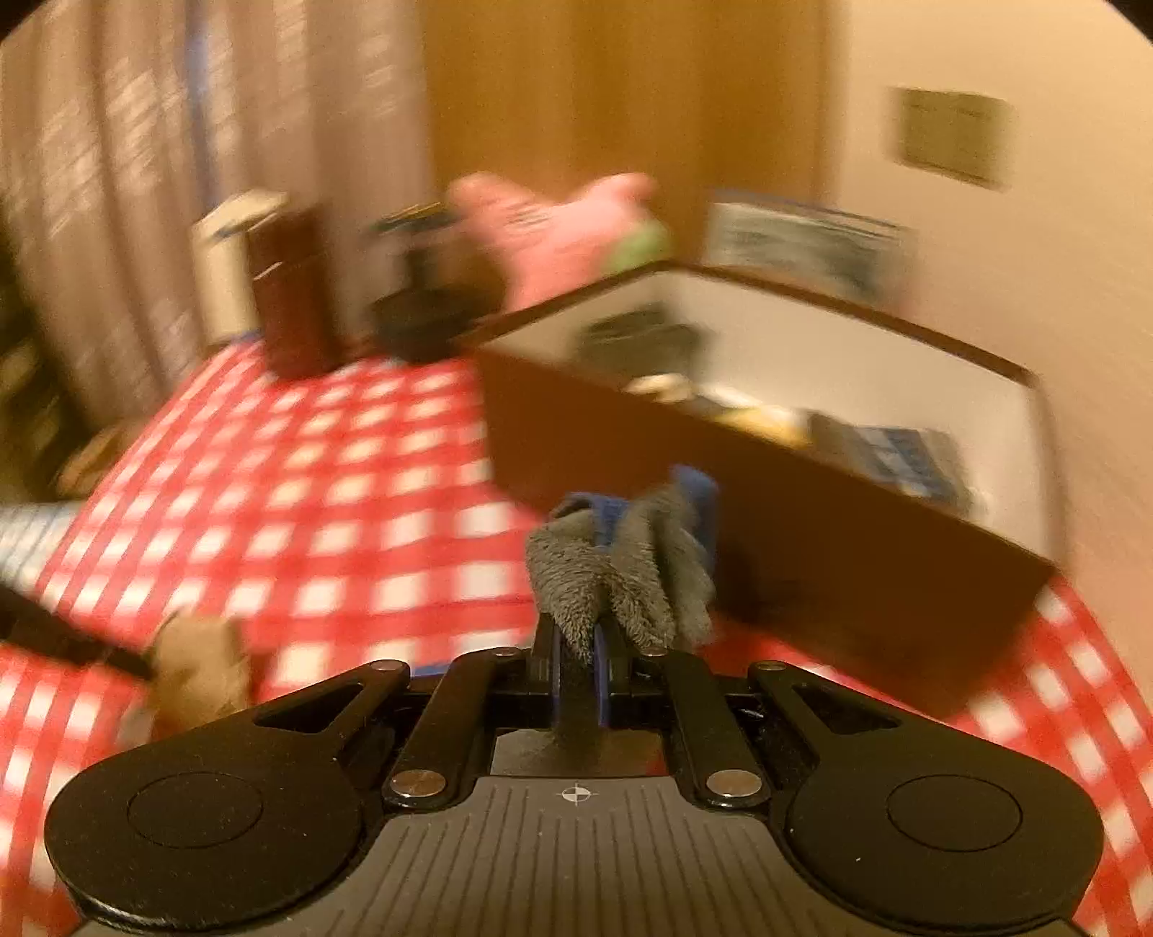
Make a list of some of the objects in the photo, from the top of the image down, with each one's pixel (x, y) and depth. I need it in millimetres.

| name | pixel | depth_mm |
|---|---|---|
| wall switch plate | [959, 135] | 316 |
| pink starfish plush toy | [544, 249] | 512 |
| white container | [222, 274] | 1137 |
| brown box | [291, 285] | 482 |
| dark folded cloth | [643, 341] | 429 |
| yellow object | [788, 427] | 360 |
| brown box | [916, 601] | 203 |

